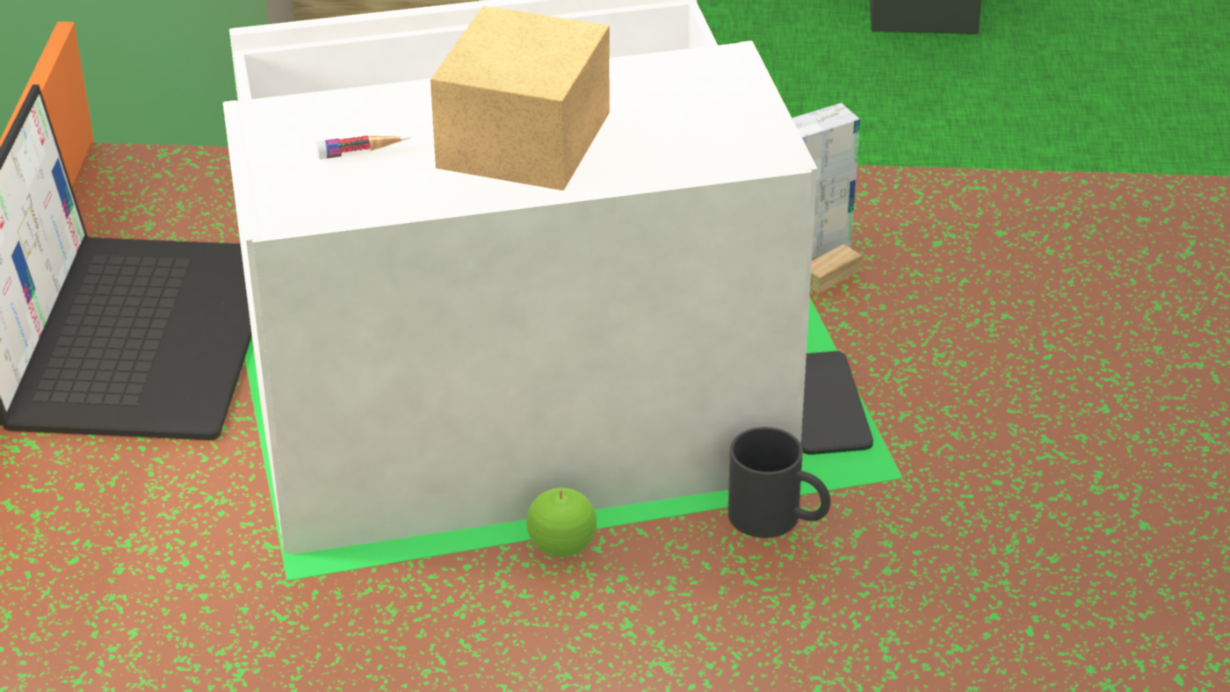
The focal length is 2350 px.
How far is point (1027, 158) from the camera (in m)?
4.111
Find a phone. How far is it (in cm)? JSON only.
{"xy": [832, 407], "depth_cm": 247.2}
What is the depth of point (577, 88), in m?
2.119
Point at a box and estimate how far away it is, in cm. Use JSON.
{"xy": [521, 97], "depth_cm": 209.0}
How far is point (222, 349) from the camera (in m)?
2.549
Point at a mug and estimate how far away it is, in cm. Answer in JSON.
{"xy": [770, 483], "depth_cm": 228.2}
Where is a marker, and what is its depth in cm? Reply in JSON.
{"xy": [354, 145], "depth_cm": 217.5}
